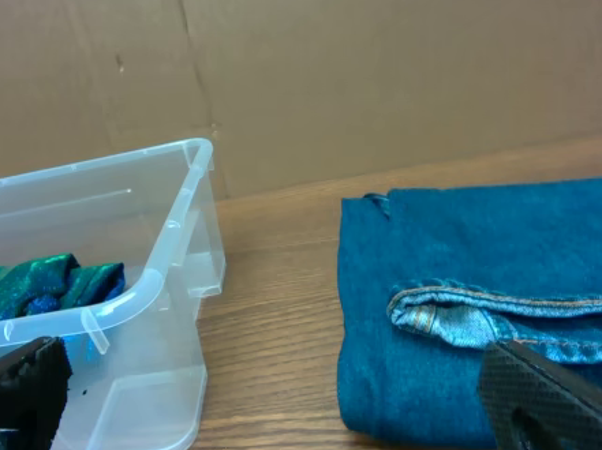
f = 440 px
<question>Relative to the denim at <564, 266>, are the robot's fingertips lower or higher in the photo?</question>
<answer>The robot's fingertips are lower in the photo.</answer>
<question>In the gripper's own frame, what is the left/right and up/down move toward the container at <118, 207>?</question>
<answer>To line the gripper up with the container at <118, 207> in its own frame, it should move 17.0 cm to the left and 13.1 cm down.</answer>
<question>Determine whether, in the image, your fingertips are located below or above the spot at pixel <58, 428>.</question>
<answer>The fingertips appear above the spot at pixel <58, 428> in the image.</answer>
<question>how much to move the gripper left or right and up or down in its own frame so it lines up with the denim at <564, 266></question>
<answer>To line the gripper up with the denim at <564, 266> in its own frame, it should move 20.3 cm to the right and 9.7 cm down.</answer>
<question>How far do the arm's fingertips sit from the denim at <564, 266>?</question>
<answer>The fingertips are 29.6 cm from the denim at <564, 266>.</answer>
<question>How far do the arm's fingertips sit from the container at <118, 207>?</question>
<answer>The fingertips are 41.9 cm from the container at <118, 207>.</answer>
